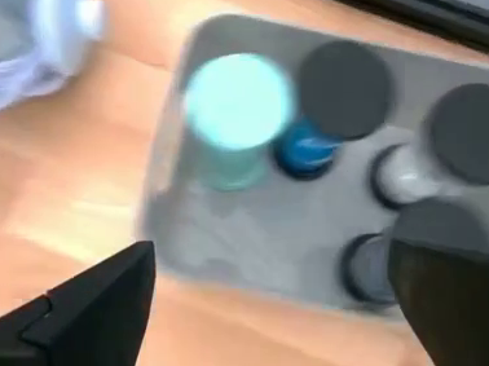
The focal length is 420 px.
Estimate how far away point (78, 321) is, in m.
0.067
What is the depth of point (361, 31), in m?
0.307
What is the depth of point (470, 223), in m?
0.173
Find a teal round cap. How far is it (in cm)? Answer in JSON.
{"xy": [241, 101], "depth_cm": 18.2}
